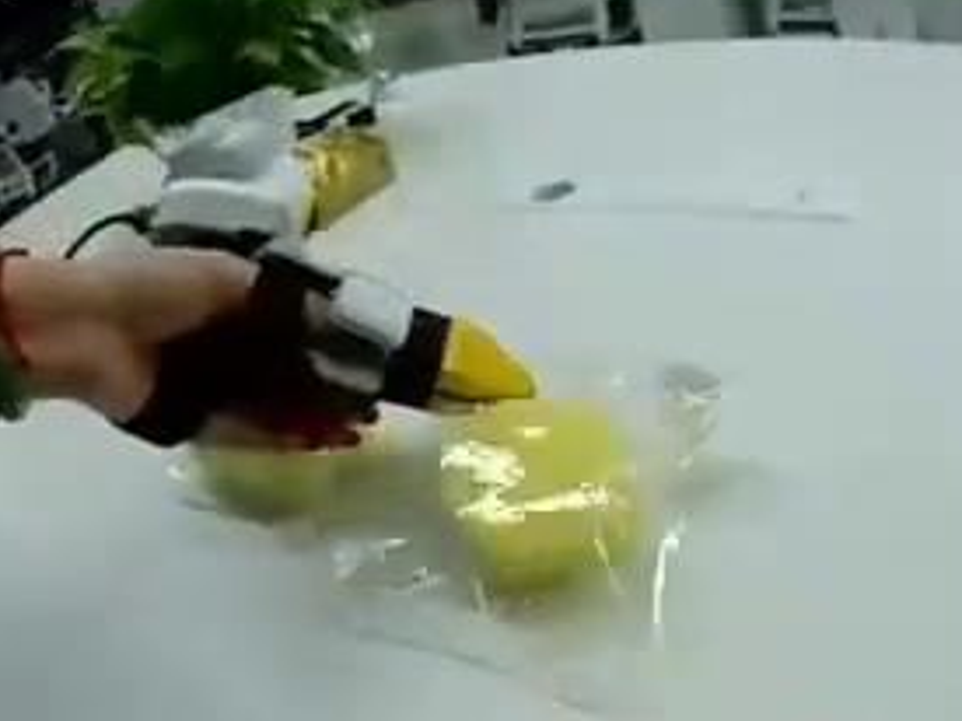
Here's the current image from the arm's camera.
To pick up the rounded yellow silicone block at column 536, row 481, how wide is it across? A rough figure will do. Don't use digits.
Sixty-nine millimetres
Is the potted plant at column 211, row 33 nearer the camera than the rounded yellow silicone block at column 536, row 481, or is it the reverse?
The rounded yellow silicone block
